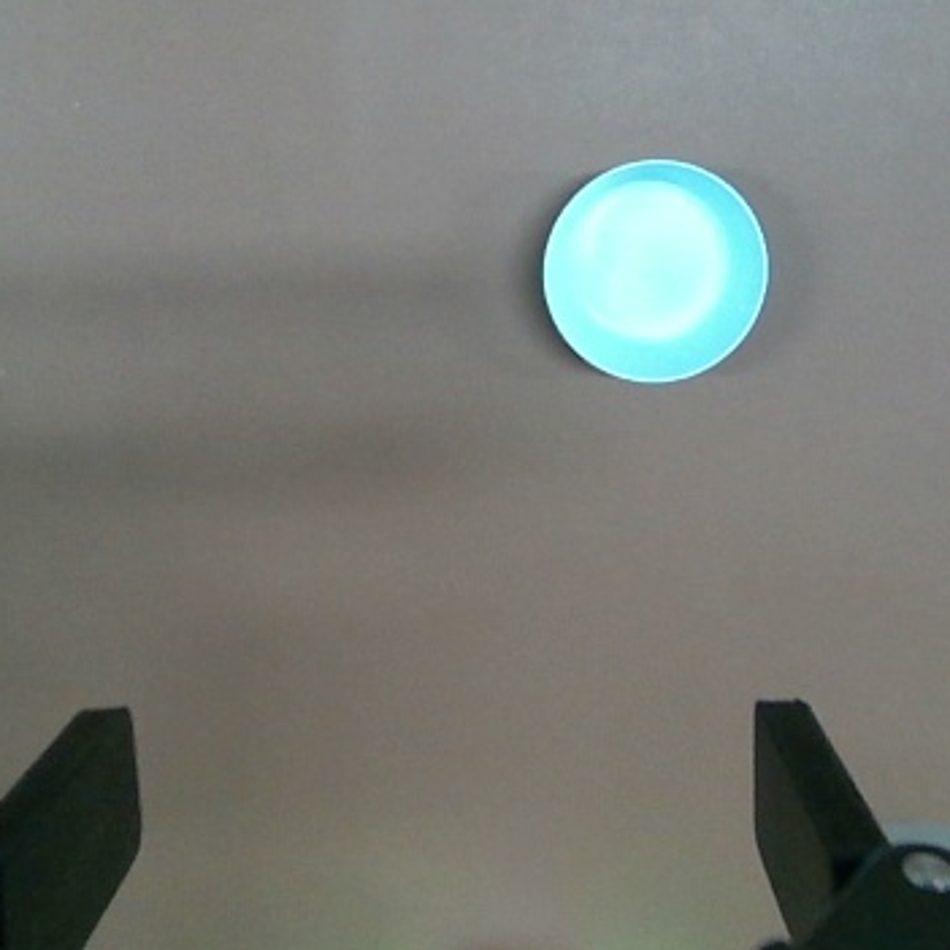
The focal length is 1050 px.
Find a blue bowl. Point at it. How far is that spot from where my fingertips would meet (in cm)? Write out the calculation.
Where the fingertips would meet: at (446, 721), depth ≈ 16.4 cm
Blue bowl: at (656, 272), depth ≈ 59.7 cm
Forward = object depth - fingertip depth = 59.7 - 16.4 = 43.3 cm
Right of the fingertips ≈ 9.1 cm
Down from the fingertips ≈ -9.8 cm
Straight-line distance = √(forward² + right² + down²) = √(43.3² + 9.1² + (-9.8)²) = 45.3 cm
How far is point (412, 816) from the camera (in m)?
0.677
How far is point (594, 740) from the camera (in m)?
0.663
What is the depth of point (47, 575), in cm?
65.3
